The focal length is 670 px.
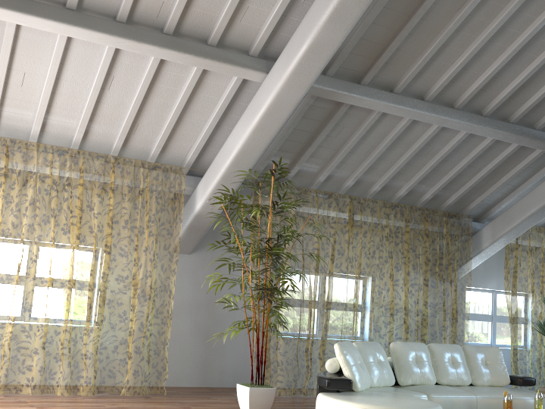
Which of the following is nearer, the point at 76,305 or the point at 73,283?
the point at 76,305

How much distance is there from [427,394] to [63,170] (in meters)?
9.74

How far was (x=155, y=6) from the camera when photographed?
594 cm

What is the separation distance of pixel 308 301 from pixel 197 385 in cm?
502

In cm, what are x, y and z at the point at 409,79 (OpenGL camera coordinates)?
(144, 132, -708)

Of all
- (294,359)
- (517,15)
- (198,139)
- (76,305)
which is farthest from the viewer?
(76,305)

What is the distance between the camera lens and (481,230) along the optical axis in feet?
31.7

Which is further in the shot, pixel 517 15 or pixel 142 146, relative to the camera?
pixel 142 146

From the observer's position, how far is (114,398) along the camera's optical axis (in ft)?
22.9

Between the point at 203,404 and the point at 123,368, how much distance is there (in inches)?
245

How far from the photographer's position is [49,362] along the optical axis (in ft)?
42.3

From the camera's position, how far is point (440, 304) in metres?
14.2

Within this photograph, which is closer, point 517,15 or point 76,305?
point 517,15

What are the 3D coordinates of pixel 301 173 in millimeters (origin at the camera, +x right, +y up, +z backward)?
(364, 391, -8381)

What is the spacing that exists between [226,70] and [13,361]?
29.8ft

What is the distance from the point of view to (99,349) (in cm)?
1225

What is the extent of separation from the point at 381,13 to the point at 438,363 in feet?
11.4

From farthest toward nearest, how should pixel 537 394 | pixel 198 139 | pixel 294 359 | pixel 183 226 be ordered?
pixel 294 359 > pixel 183 226 > pixel 198 139 > pixel 537 394

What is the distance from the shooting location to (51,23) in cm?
561

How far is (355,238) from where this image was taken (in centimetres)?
1372

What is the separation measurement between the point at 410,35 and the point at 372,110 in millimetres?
1103

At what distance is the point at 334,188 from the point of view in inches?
346

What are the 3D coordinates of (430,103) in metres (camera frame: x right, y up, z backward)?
(1.75, 1.12, -7.42)
